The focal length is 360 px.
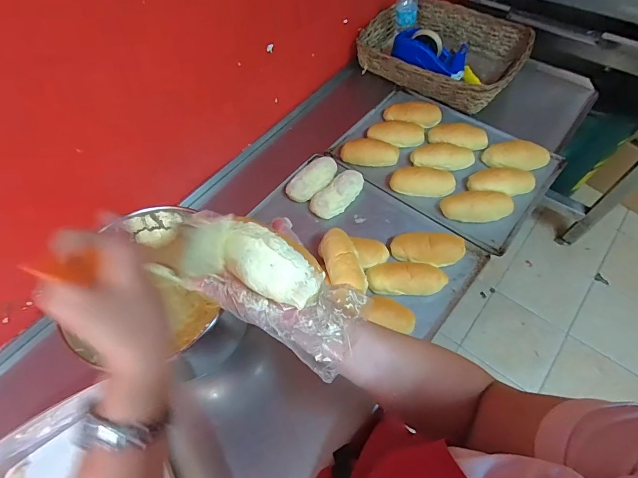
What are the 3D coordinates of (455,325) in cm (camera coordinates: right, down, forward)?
(54.4, 34.5, 143.6)

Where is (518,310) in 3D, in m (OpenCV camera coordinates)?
(0.811, 0.291, 1.465)

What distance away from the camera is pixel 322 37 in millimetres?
894

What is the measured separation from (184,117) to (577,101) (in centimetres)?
111.6

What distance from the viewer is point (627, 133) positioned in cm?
142.6

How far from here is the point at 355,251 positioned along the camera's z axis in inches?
26.29

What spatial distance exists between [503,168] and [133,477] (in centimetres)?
80.8

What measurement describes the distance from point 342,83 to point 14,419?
3.416ft

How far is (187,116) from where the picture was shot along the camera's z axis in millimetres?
730

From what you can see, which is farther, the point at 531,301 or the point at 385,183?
the point at 531,301

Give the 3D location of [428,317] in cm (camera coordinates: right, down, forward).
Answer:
(20.0, 14.3, 65.2)

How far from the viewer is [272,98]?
0.868 meters

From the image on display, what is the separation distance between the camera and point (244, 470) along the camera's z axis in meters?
0.555

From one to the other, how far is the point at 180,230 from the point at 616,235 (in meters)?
1.928

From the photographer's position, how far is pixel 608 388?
1.304 m

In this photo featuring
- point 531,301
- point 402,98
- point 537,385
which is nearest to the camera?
point 402,98

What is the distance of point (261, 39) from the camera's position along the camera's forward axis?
749 mm

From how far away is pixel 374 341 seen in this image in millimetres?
383

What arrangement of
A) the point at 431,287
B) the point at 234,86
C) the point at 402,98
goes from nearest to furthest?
the point at 431,287, the point at 234,86, the point at 402,98

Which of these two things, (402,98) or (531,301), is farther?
(531,301)

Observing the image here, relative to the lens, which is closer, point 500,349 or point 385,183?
point 385,183

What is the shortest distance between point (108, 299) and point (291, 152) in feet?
2.733

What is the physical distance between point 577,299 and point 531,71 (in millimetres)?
928
